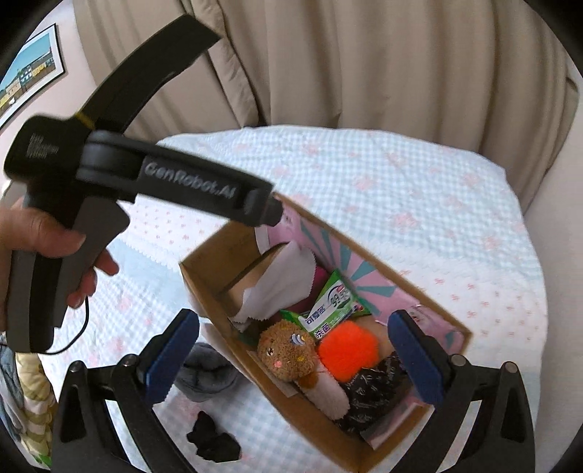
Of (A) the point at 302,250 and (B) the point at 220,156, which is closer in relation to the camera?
(A) the point at 302,250

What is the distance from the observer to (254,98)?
0.674 m

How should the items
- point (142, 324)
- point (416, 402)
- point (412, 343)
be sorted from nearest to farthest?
point (412, 343) → point (416, 402) → point (142, 324)

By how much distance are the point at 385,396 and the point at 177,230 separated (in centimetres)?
48.0

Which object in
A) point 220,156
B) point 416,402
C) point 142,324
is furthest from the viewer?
point 220,156

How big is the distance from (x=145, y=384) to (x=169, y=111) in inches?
44.42

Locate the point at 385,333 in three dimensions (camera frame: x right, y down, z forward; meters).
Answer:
(0.117, 0.106, 0.246)

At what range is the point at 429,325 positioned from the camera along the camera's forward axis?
0.617 feet

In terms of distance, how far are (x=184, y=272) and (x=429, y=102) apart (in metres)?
0.688

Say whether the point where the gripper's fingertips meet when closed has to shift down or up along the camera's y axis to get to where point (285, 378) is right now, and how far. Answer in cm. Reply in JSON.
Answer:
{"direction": "down", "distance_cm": 8.4}

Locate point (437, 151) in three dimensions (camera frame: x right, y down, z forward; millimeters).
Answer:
(338, -226, 402)

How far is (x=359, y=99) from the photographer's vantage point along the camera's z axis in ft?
1.742

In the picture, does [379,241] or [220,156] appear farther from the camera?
[220,156]

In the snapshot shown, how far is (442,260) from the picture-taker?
295 millimetres

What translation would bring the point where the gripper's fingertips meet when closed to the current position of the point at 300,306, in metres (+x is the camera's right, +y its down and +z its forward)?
(0.008, 0.031, 0.122)

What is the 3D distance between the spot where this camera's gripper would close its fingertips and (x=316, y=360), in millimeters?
97

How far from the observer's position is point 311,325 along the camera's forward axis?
225 mm

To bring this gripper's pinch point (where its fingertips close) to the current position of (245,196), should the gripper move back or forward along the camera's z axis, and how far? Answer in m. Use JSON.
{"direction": "back", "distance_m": 0.048}

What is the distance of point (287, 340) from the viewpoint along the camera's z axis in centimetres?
20.2

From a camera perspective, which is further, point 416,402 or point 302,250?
point 302,250

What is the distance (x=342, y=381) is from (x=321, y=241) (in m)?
0.165

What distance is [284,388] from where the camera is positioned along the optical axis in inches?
6.99

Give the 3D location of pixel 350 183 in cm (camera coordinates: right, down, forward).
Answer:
(11.6, -12.9, 42.2)

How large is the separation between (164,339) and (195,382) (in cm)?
17.2

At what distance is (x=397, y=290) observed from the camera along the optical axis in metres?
0.199

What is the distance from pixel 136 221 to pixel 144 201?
9.0cm

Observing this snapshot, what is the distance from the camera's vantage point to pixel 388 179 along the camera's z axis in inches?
16.07
